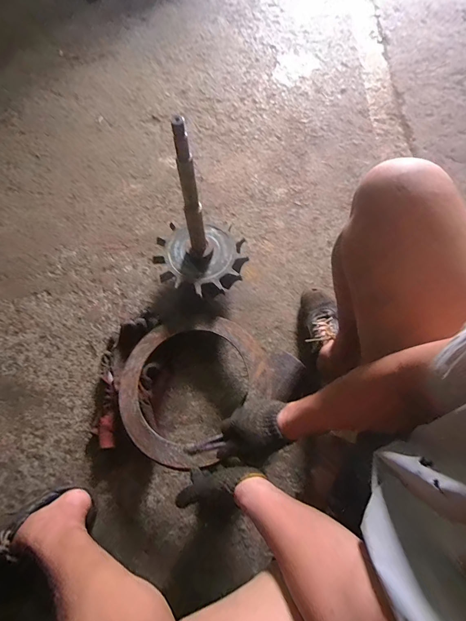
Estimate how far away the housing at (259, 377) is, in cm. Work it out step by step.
Edges: (131, 440), (251, 335)
True span ≈ 37.7 cm
Apparent span = sqrt((251 - 131)^2 + (440 - 335)^2) = 159 px
Focal length ≈ 310 px
Distance from the camera = focal length * true span / apparent span = 310 * 37.7 / 159 = 73.5 cm
